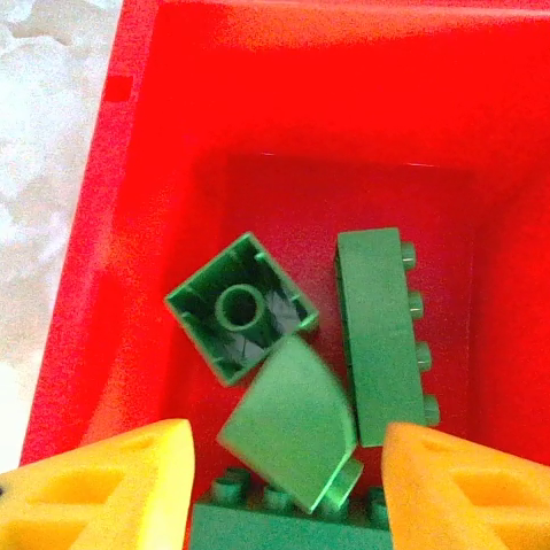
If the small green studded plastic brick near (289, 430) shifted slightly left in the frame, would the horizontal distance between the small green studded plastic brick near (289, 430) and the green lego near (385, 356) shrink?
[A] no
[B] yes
A
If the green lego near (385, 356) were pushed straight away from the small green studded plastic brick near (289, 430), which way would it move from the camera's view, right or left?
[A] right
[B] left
A
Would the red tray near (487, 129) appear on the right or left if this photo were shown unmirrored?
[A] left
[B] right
B
